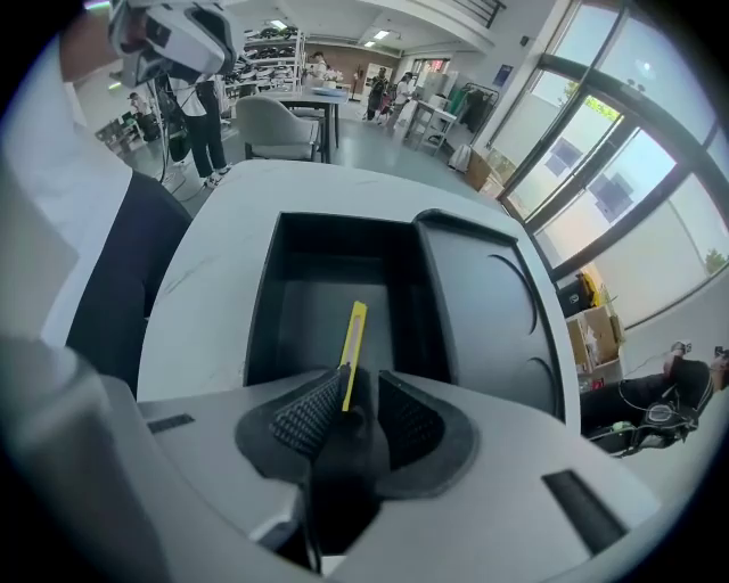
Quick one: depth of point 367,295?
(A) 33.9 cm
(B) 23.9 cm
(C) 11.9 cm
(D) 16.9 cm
D
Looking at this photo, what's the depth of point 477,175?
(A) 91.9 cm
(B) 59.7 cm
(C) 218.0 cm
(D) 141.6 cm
C
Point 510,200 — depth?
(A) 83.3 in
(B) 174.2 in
A
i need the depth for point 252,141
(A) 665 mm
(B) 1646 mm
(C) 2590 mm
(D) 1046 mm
A
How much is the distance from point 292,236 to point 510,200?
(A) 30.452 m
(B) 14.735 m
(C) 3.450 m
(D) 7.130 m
C
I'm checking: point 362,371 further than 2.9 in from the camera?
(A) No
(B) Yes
B
